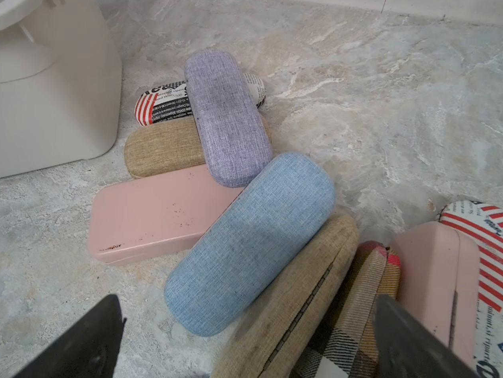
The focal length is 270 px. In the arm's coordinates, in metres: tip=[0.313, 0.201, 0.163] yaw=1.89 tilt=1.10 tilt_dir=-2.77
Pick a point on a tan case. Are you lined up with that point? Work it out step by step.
Tan case: pixel (162, 146)
Where the gripper would land if lowered vertically: (259, 333)
Offset right in the picture ≈ -0.099 m
Offset up in the picture ≈ 0.158 m
Picture right, in the arm's axes = (cos(yaw), sin(yaw)) = (cos(1.89), sin(1.89)) = (-0.314, 0.949)
Picture up, in the arm's axes = (-sin(yaw), cos(yaw)) = (-0.949, -0.314)
Move = offset right · picture right + offset up · picture up = -0.099 · (-0.314, 0.949) + 0.158 · (-0.949, -0.314) = (-0.119, -0.144) m
Target = tip + move = (0.313, 0.201) + (-0.119, -0.144) = (0.194, 0.057) m
Distance to move = √((-0.119)² + (-0.144)²) = 0.187 m
Lined up (within 0.02 m)? 0.187 ≥ 0.02, so no
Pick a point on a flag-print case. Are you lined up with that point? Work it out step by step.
Flag-print case: pixel (162, 102)
Where the gripper would land if lowered vertically: (259, 333)
Offset right in the picture ≈ -0.109 m
Offset up in the picture ≈ 0.215 m
Picture right, in the arm's axes = (cos(yaw), sin(yaw)) = (cos(1.89), sin(1.89)) = (-0.314, 0.949)
Picture up, in the arm's axes = (-sin(yaw), cos(yaw)) = (-0.949, -0.314)
Move = offset right · picture right + offset up · picture up = -0.109 · (-0.314, 0.949) + 0.215 · (-0.949, -0.314) = (-0.170, -0.171) m
Target = tip + move = (0.313, 0.201) + (-0.170, -0.171) = (0.143, 0.030) m
Distance to move = √((-0.170)² + (-0.171)²) = 0.241 m
Lined up (within 0.02 m)? 0.241 ≥ 0.02, so no
